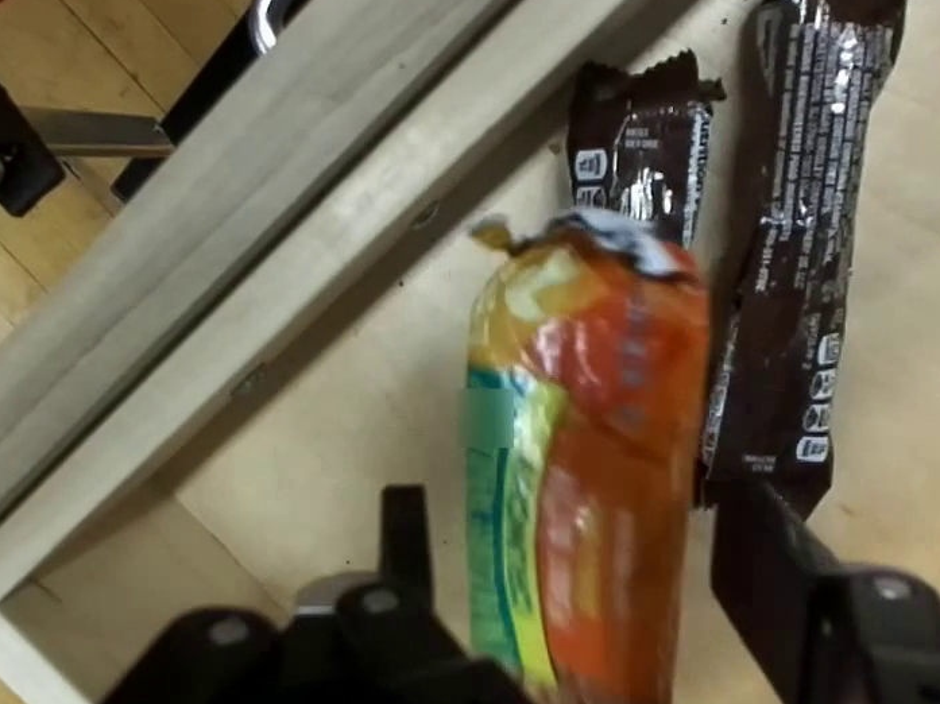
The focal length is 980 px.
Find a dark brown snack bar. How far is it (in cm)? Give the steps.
Location: (639, 113)
Endpoints: (570, 124), (707, 154)
Apparent span = sqrt((707 - 570)^2 + (154 - 124)^2) = 140 px
Physical span: about 3.3 cm
Depth = focal length * physical span / apparent span = 980 * 3.3 / 140 = 23.1 cm
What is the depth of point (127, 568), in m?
0.268
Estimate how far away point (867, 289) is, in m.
0.253
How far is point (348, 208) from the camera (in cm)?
17.9
